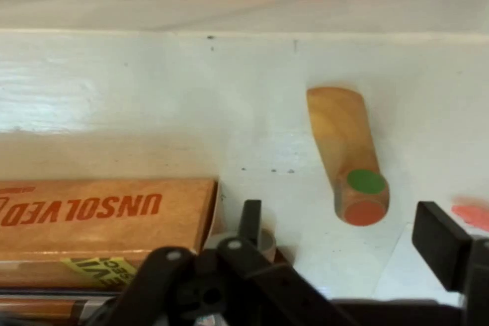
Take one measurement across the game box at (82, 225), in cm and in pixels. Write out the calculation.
True span ≈ 5.7 cm
Edge pixels: (82, 180), (84, 289)
Span in the image = √((84 - 82)² + (289 - 180)²) = 109 px
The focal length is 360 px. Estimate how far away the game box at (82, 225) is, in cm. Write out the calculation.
Distance from the camera = focal length × true span / span in the image = 360 × 5.7 / 109 = 18.8 cm
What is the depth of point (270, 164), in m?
0.191
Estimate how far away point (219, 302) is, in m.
0.118
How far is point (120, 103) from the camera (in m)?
0.169
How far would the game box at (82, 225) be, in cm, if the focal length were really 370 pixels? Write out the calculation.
Distance from the camera = focal length × true span / span in the image = 370 × 5.7 / 109 = 19.3 cm
